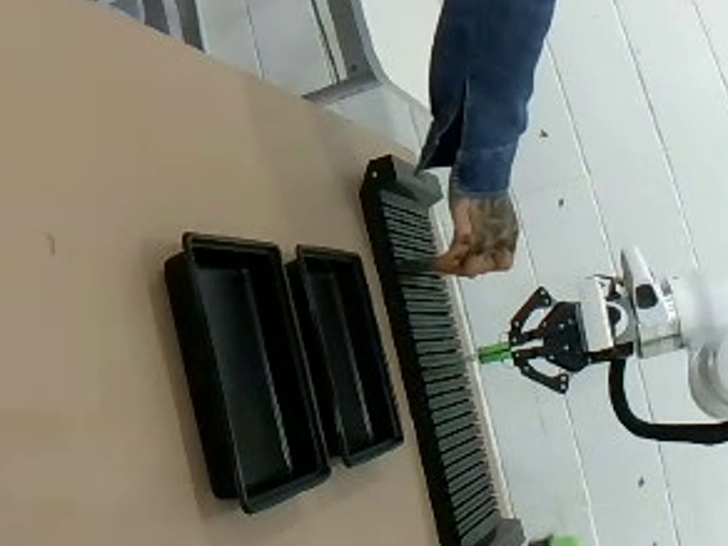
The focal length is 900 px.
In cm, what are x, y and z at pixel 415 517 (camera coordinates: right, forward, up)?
(5.3, 88.3, -24.5)

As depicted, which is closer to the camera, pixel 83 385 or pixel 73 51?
pixel 83 385

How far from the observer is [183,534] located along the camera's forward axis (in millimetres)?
531

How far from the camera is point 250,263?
0.681 meters

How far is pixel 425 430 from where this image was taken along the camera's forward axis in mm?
950

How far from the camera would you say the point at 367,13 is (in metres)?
1.283

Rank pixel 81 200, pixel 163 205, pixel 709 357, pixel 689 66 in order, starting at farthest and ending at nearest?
pixel 689 66 → pixel 709 357 → pixel 163 205 → pixel 81 200

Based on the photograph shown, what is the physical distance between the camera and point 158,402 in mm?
548

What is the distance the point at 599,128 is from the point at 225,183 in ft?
5.074

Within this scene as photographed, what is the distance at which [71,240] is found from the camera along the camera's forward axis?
0.511 meters

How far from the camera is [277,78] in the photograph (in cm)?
243.9

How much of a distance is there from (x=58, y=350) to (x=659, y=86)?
1.838 meters

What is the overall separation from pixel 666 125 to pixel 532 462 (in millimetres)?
851

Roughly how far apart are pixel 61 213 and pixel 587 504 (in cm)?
177.4

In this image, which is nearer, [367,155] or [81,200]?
[81,200]

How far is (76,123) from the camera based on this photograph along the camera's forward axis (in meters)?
0.545

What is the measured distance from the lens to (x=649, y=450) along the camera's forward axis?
1987mm

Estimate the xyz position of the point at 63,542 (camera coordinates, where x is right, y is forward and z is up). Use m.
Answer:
(-0.155, 0.435, -0.140)

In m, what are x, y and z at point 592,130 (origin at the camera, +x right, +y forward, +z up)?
(0.543, 2.082, 0.338)

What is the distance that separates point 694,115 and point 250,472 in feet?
5.522

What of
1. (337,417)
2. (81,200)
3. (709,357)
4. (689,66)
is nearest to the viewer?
(81,200)

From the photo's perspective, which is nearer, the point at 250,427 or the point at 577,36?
the point at 250,427

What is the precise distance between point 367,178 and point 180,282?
0.438m
